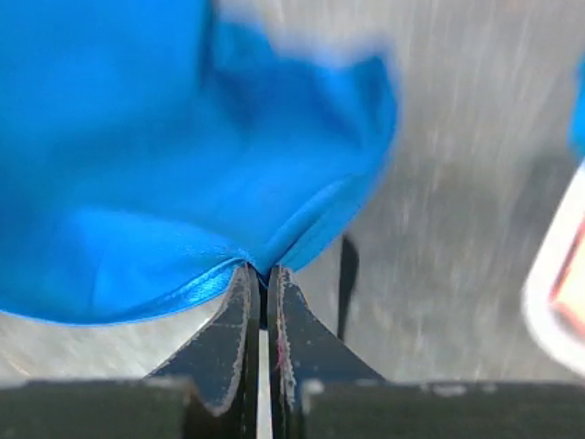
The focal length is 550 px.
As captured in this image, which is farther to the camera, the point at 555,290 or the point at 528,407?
the point at 555,290

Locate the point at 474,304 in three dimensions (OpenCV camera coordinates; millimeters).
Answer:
(143, 67, 435)

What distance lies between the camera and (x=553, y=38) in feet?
1.588

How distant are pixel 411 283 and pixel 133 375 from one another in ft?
0.813

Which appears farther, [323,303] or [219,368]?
[323,303]

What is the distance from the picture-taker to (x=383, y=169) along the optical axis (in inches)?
18.78

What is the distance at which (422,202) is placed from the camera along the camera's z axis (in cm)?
46.4

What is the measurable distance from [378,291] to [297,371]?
378 millimetres

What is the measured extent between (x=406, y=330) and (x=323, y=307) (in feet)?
0.223

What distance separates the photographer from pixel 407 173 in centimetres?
47.3

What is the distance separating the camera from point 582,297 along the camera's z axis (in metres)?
0.339

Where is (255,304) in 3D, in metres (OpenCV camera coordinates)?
(-0.008, 0.018, 0.115)

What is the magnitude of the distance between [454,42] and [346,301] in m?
0.257

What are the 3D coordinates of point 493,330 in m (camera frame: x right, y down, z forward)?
(0.155, 0.086, 0.427)

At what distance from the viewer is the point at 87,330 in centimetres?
48.2

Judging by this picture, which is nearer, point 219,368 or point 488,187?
point 219,368

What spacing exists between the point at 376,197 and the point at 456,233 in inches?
2.83

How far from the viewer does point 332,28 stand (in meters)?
0.525

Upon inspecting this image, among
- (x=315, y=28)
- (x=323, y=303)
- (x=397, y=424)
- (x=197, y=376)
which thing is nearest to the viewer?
(x=397, y=424)

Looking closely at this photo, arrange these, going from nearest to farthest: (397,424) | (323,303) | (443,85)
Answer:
1. (397,424)
2. (323,303)
3. (443,85)

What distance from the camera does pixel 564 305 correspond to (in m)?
0.339

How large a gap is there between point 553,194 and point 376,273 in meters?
0.157

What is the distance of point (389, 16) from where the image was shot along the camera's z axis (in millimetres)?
518
